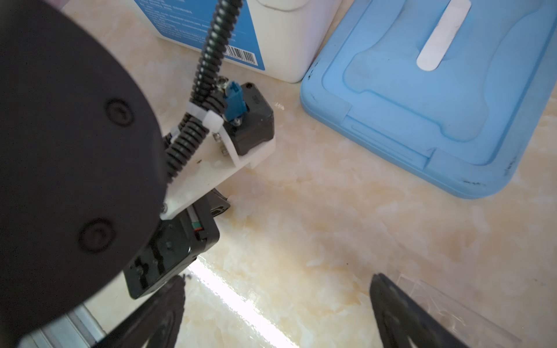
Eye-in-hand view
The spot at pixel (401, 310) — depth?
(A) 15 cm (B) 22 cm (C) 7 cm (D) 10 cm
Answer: C
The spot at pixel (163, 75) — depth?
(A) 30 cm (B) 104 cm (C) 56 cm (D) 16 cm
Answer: A
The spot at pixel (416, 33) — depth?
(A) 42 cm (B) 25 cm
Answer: B
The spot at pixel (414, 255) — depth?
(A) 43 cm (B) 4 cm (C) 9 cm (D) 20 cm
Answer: D
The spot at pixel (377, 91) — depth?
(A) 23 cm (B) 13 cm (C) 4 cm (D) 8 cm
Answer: A
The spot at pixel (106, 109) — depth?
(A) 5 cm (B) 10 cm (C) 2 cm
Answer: A
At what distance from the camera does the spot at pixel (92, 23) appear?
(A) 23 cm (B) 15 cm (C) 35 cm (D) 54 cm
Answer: C
